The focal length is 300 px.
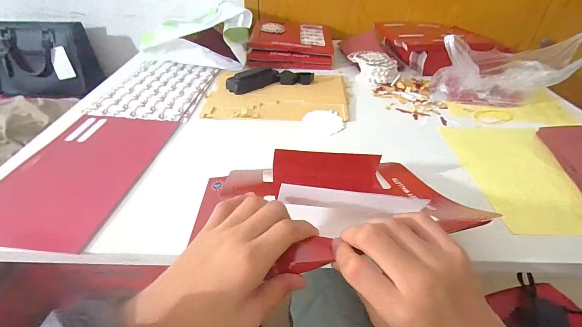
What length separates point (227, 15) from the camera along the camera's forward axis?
0.63 m

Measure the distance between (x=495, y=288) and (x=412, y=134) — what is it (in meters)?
0.35

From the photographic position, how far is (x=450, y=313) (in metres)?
0.17

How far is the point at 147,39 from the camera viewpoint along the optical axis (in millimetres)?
628

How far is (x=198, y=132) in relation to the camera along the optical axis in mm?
474

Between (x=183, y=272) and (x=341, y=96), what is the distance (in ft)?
1.50

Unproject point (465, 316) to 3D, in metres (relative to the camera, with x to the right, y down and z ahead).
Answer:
(0.105, 0.092, 0.178)

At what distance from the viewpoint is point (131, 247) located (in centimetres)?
33.2

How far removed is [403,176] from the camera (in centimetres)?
36.9

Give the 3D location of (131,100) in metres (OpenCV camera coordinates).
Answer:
(-0.297, -0.117, 0.552)

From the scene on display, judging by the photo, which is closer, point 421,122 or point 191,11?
point 421,122

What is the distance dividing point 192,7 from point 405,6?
1.976 ft

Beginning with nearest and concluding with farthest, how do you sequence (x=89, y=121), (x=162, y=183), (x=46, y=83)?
(x=162, y=183)
(x=89, y=121)
(x=46, y=83)

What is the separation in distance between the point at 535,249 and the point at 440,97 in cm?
33.9

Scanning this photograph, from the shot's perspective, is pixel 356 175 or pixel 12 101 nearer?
pixel 356 175

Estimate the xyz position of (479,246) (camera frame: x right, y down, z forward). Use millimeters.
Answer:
(229, 102, 360)

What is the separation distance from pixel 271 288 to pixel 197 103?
0.43 metres

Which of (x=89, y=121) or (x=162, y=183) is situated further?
(x=89, y=121)

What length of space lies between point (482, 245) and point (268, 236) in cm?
30.2

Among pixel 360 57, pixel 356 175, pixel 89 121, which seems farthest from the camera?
pixel 360 57

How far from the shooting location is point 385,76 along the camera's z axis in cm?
61.0

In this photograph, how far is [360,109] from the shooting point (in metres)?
0.54

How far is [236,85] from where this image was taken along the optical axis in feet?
1.85
